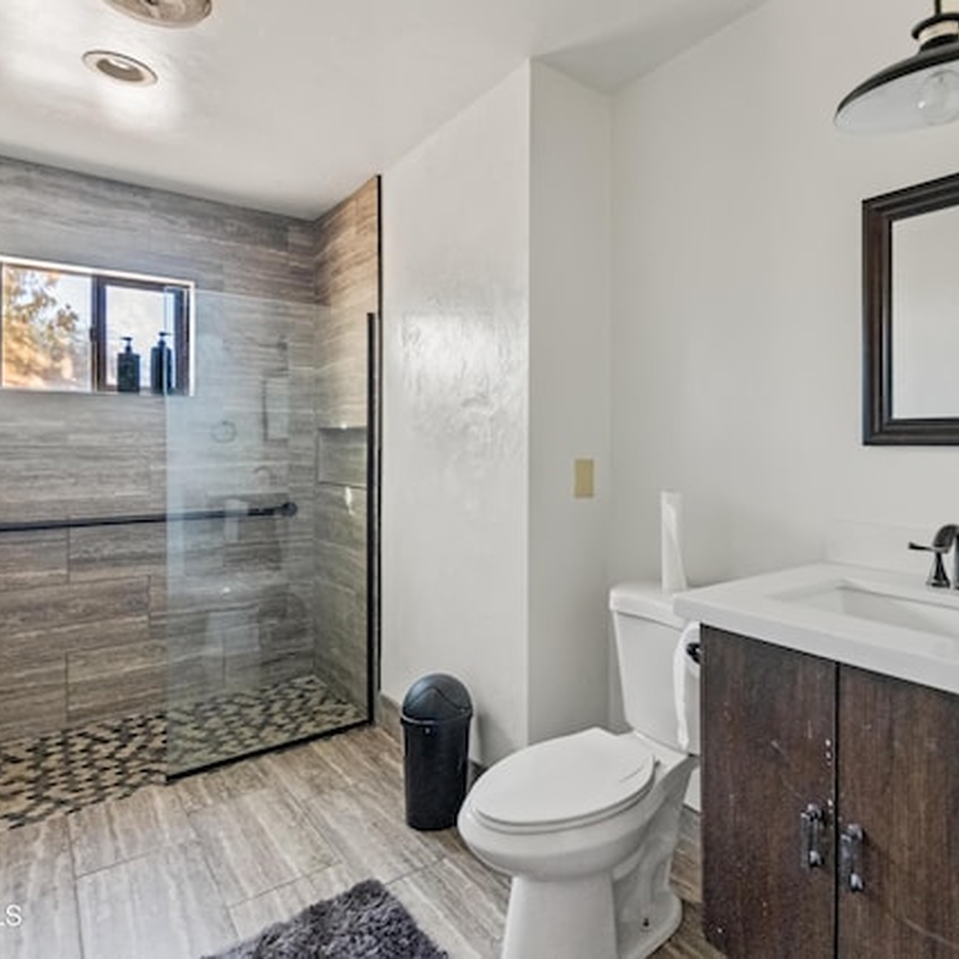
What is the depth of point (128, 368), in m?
3.100
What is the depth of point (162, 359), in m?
3.150
